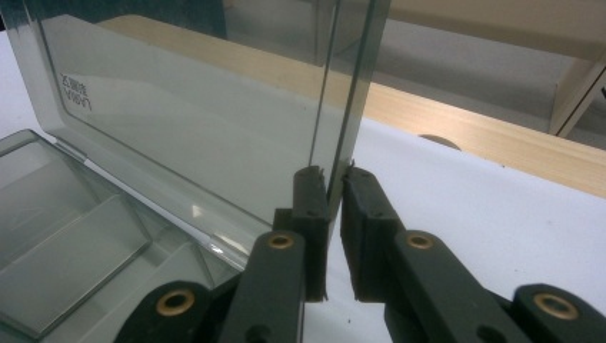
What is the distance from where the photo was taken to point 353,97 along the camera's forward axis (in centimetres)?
8.5

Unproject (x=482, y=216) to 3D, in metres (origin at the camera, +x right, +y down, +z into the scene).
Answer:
(0.110, 0.028, 0.189)

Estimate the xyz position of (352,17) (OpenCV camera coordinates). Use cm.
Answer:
(1.2, -3.7, 7.6)

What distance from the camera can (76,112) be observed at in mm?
175

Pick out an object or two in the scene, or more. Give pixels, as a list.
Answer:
- upright clear lid (192,107)

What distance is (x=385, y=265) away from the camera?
0.074 meters

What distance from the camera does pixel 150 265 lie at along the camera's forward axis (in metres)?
0.165

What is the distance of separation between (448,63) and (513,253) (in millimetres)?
1956

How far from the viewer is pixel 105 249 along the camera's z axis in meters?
0.151

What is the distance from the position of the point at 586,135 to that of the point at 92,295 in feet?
5.798

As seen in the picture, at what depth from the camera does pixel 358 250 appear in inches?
3.02

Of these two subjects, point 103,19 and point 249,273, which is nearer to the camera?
point 249,273

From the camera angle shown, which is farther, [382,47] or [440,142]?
[382,47]

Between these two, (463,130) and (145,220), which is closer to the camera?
(145,220)

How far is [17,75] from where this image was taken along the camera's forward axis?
32.3 cm

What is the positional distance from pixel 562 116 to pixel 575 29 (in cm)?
34.2

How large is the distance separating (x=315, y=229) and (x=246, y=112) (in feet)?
0.173

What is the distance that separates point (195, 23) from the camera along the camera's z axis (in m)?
0.103
